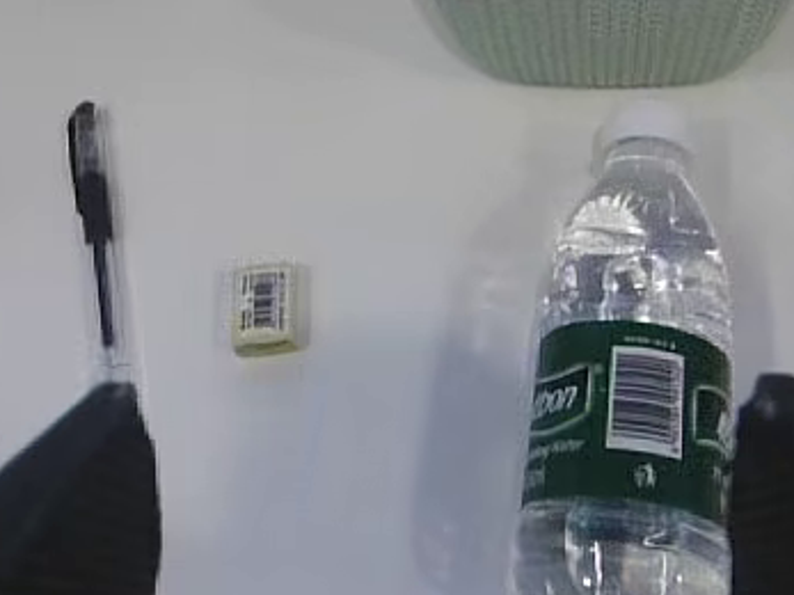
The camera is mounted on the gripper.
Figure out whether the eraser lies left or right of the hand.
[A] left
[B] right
A
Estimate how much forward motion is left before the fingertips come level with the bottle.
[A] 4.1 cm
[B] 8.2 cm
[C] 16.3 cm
C
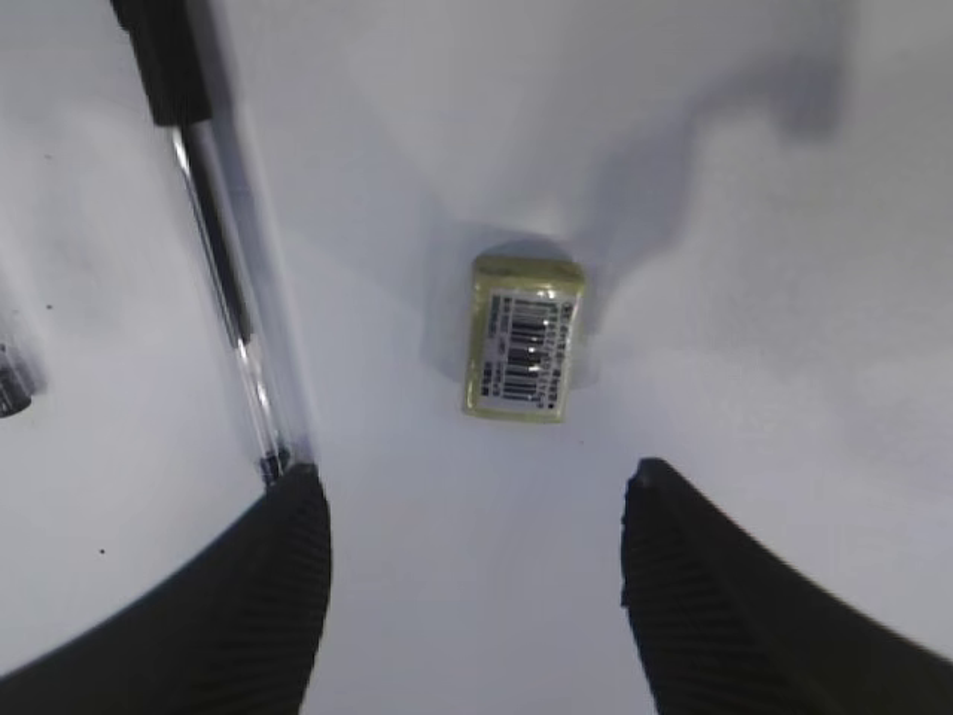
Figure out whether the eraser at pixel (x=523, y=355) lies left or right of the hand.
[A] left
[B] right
B
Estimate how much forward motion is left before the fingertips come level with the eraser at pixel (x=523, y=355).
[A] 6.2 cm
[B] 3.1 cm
B
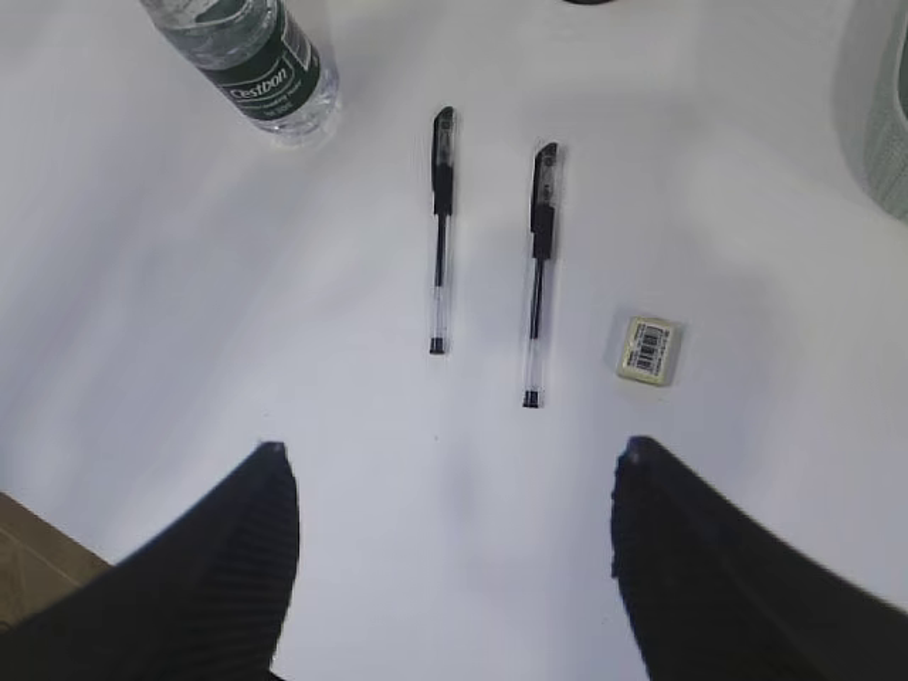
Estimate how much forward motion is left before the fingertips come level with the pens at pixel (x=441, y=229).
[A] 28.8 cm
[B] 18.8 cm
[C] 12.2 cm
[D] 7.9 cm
A
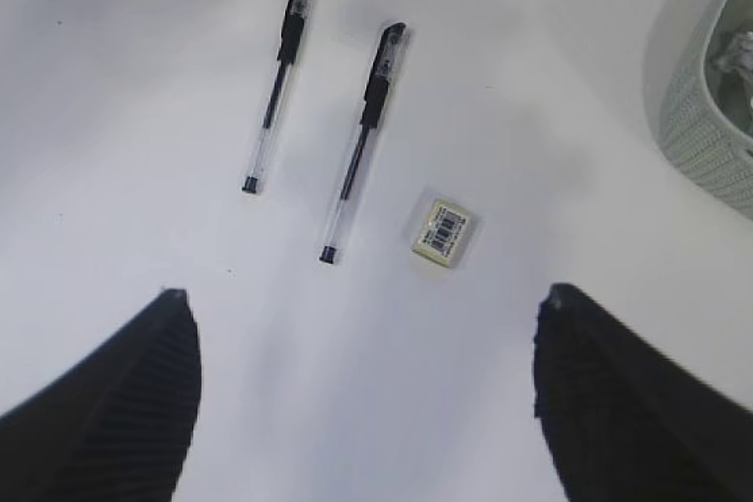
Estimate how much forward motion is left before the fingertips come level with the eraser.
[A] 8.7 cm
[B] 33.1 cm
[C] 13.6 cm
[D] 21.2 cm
D
